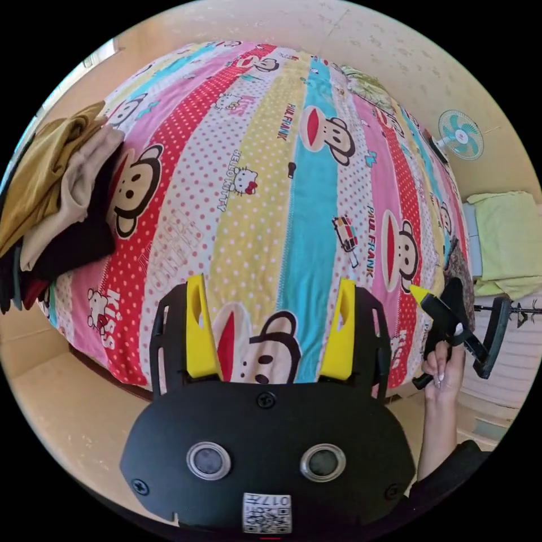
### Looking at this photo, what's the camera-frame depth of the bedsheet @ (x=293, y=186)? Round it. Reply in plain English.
9 in.

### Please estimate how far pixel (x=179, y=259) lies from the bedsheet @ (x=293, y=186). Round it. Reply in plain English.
That's roughly 8 in.

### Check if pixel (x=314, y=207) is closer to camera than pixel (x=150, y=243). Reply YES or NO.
NO.

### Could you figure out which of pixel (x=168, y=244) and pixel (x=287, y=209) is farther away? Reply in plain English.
Pixel (x=287, y=209) is the farther one.

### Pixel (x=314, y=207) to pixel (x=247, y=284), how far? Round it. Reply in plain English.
Looks like 7 in.

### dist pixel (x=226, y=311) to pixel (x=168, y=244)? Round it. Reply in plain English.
Around 5 in, point to point.

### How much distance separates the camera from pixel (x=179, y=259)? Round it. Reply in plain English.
It's about 8 in away.

